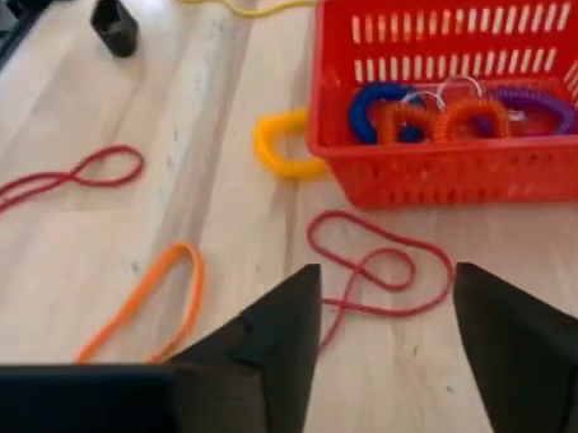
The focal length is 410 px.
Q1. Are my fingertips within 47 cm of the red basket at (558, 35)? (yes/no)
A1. yes

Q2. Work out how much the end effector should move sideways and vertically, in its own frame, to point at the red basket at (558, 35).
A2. Move the gripper 11 cm right and 7 cm up.

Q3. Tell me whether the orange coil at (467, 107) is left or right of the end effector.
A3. Right, no doubt.

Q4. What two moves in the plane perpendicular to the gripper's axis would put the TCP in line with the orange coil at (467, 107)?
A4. Go 5 cm right and 3 cm up.

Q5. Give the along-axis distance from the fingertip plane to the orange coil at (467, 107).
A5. Looks like 12 cm.

